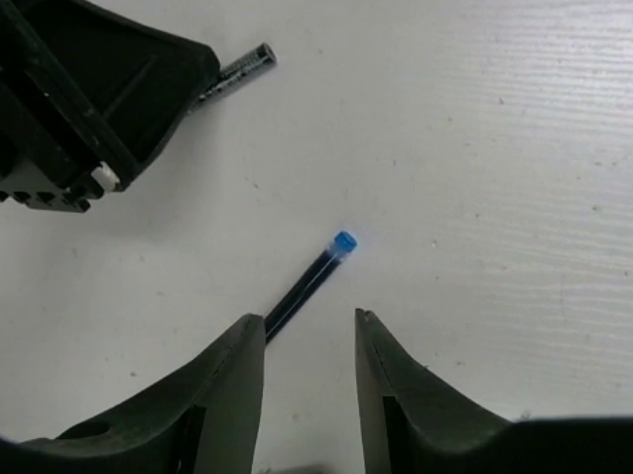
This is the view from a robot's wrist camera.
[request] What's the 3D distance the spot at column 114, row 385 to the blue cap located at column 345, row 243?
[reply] 15.3 centimeters
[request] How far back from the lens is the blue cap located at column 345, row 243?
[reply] 24.6 centimeters
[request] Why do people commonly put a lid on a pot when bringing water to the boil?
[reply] A lid traps heat and steam, which helps the water to boil sooner.
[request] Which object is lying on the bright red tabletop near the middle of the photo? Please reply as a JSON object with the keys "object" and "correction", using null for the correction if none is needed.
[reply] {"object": "a thin, dark tube", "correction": "The tabletop is not bright red; it is whitish or pale grey."}
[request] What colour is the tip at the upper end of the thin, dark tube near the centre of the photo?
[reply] Bright blue
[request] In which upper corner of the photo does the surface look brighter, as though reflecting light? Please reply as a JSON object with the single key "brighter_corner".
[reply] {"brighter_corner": "upper right"}
